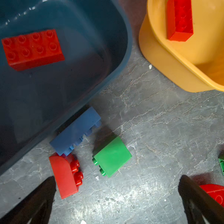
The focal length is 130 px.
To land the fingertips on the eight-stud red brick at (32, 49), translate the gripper 10.4 centimetres left, 8.1 centimetres up and 11.3 centimetres forward.
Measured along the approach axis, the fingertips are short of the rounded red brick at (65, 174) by 4.0 centimetres.
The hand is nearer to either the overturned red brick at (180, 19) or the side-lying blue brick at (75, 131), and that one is the side-lying blue brick.
